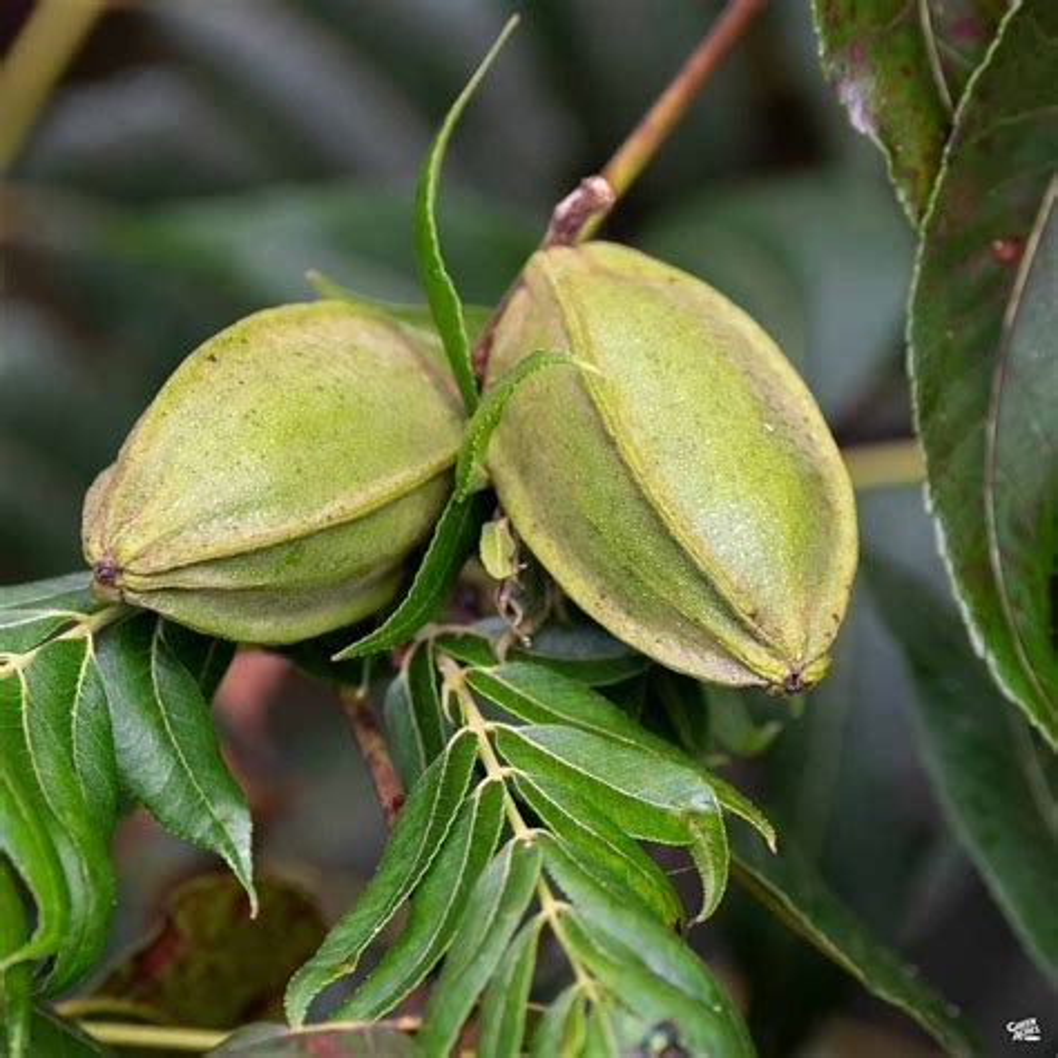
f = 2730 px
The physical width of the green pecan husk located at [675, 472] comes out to 0.03 m.
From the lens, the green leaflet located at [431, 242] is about 0.27 m away.
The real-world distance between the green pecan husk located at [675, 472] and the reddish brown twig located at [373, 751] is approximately 0.04 m.
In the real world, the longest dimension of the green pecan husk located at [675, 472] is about 0.05 m.
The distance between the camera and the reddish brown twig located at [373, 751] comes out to 0.27 m.
